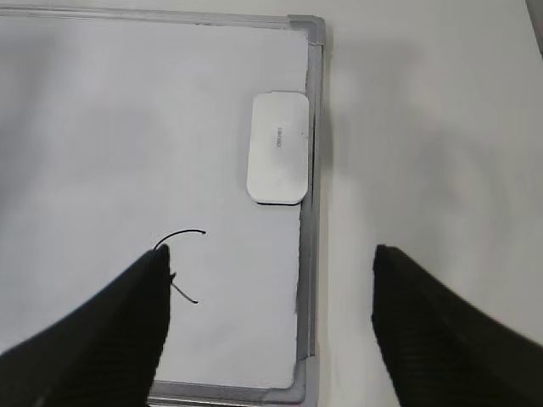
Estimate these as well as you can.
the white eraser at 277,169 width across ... 6.0 centimetres.
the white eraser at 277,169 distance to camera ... 41.9 centimetres.
